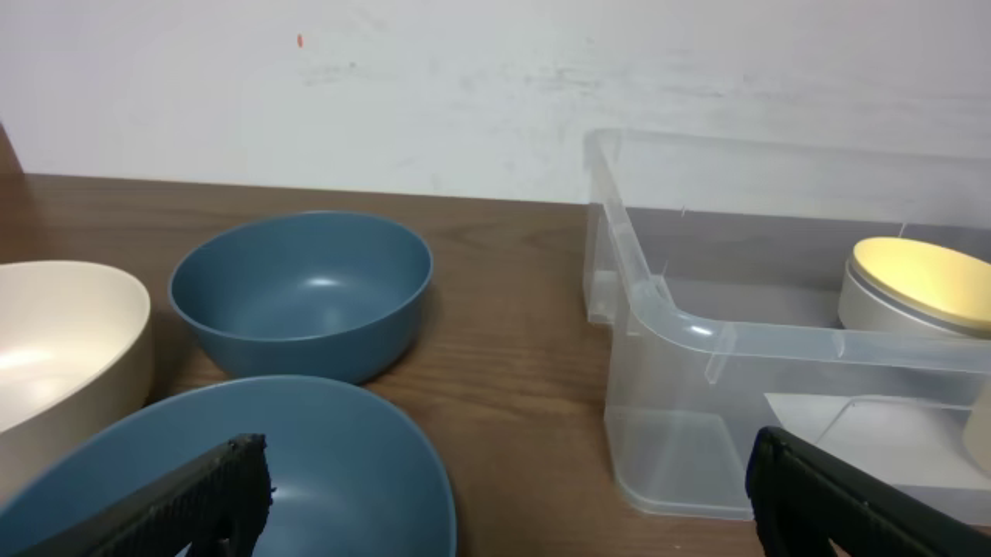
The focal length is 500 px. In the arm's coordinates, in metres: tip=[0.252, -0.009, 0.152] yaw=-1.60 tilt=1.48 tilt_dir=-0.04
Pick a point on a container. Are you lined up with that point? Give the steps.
Container: at (731, 222)
Going straight down, the gripper lands: below the picture
Error right in the picture ≈ 0.212 m
Error up in the picture ≈ 0.339 m
Picture right, in the arm's axes = (cos(yaw), sin(yaw)) = (cos(-1.60), sin(-1.60)) = (-0.029, -1.000)
Picture up, in the arm's axes = (-sin(yaw), cos(yaw)) = (1.000, -0.029)
Move = error right * picture right + error up * picture up = 0.212 * (-0.029, -1.000) + 0.339 * (1.000, -0.029) = (0.333, -0.222) m
New position = tip + move = (0.252, -0.009) + (0.333, -0.222) = (0.585, -0.231) m
Length of the move = sqrt(0.333^2 + (-0.222)^2) = 0.400 m
Lined up (within 0.02 m)? 0.400 >= 0.02, so no
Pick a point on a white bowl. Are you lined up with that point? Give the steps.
White bowl: at (73, 304)
Going straight down, the gripper lands: below the picture
Error right in the picture ≈ -0.274 m
Error up in the picture ≈ 0.210 m
Picture right, in the arm's axes = (cos(yaw), sin(yaw)) = (cos(-1.60), sin(-1.60)) = (-0.029, -1.000)
Picture up, in the arm's axes = (-sin(yaw), cos(yaw)) = (1.000, -0.029)
Move = error right * picture right + error up * picture up = -0.274 * (-0.029, -1.000) + 0.210 * (1.000, -0.029) = (0.218, 0.268) m
New position = tip + move = (0.252, -0.009) + (0.218, 0.268) = (0.470, 0.259) m
Length of the move = sqrt(0.218^2 + 0.268^2) = 0.345 m
Lined up (within 0.02 m)? 0.345 >= 0.02, so no
